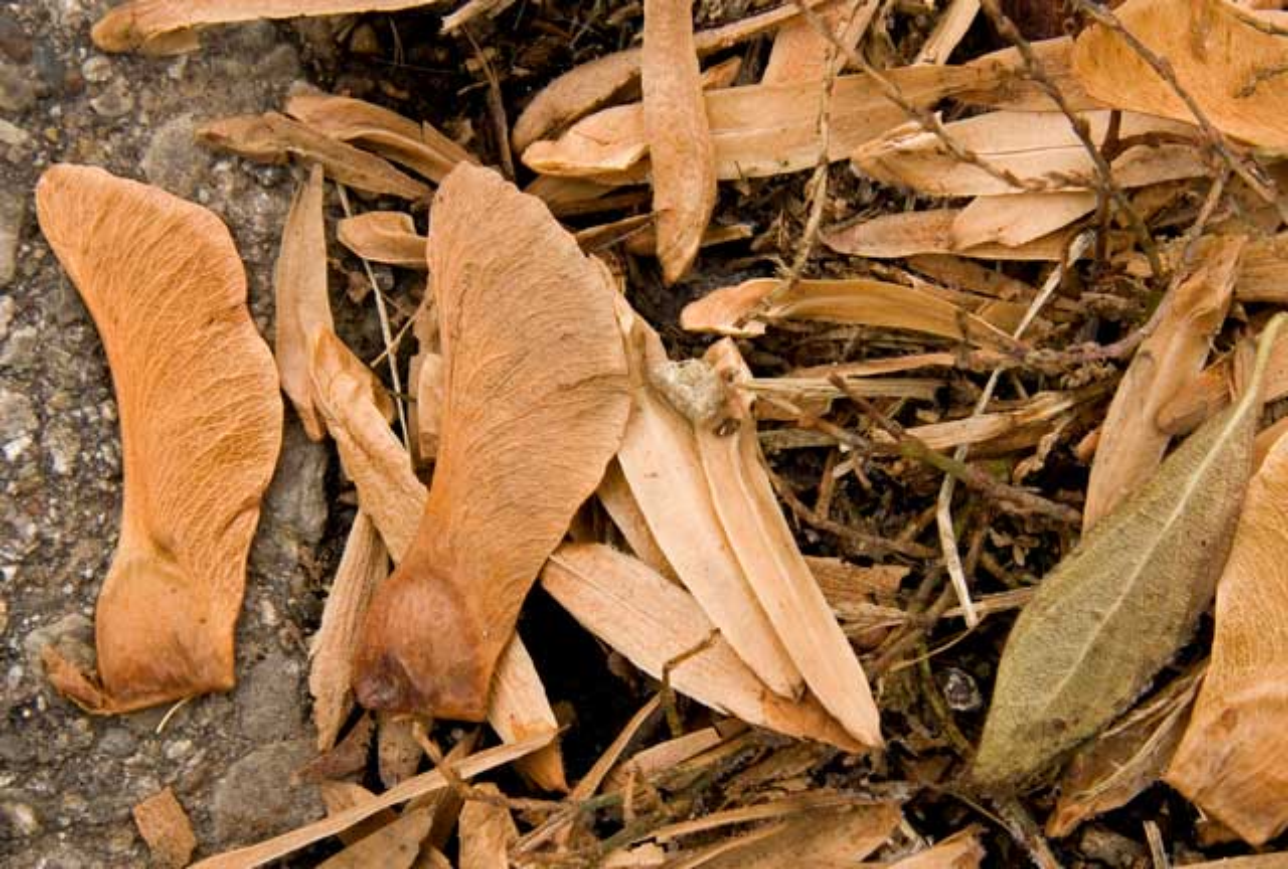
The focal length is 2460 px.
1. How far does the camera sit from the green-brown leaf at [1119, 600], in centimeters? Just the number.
16.4
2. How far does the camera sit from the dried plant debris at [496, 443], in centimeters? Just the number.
16.9
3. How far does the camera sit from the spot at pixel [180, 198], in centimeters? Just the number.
17.6
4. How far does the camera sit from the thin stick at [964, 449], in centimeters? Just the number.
17.3
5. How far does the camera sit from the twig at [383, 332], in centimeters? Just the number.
18.2
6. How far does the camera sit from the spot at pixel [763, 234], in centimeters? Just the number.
18.0
